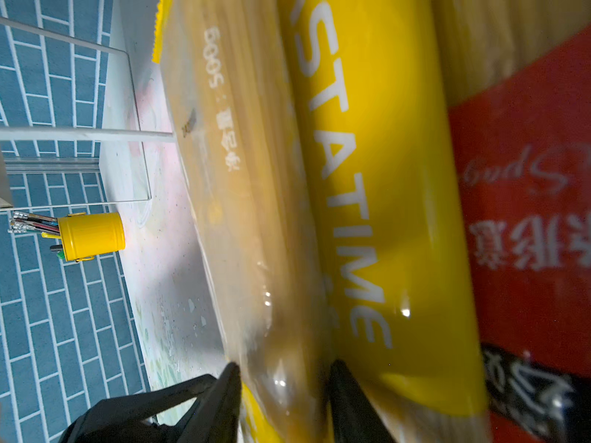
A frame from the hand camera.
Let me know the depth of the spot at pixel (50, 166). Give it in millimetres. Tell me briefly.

Maybe 657 mm.

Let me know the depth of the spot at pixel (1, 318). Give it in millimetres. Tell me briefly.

Maybe 521 mm.

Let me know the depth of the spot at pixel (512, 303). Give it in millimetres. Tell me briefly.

Maybe 68 mm.

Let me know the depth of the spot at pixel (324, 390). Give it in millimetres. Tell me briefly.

Maybe 85 mm.

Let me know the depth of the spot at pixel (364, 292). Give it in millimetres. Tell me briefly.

Maybe 80 mm.

